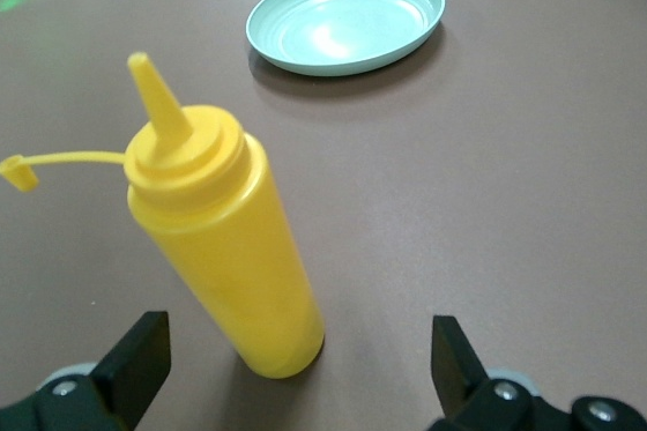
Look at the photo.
To bring the mustard bottle to the mint green plate at (343, 21), is the motion to the right or to the left in the image? Right.
On screen, must the mustard bottle move down or up to reach the mint green plate at (343, 21)? Up.
If the mint green plate at (343, 21) is the reference, is the mustard bottle farther from the camera or closer? Closer.
